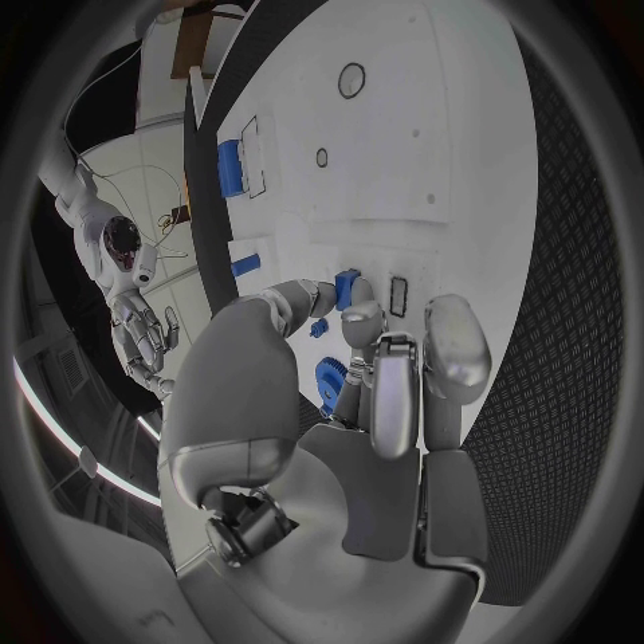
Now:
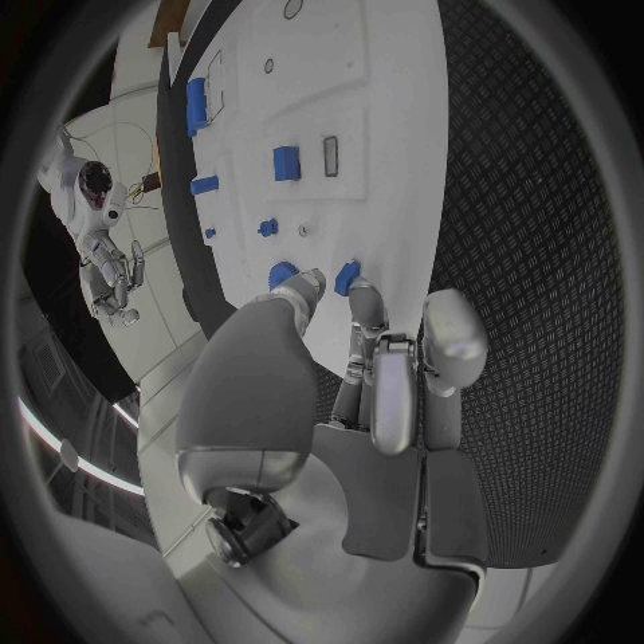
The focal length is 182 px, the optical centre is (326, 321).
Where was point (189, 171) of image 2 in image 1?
[223, 228]
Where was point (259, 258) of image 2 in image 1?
[306, 345]
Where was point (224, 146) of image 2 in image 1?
[265, 226]
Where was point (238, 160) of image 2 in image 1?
[282, 247]
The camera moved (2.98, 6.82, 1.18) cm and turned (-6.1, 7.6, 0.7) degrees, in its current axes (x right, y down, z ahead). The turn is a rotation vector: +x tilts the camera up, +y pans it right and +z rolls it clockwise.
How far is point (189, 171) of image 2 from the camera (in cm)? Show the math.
Match in image 1: (223, 228)
Lens distortion: too large to triangulate
Estimated depth ≈ 27.5 cm
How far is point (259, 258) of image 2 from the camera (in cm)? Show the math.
Match in image 1: (306, 345)
Lens distortion: too large to triangulate
Estimated depth ≈ 22.9 cm
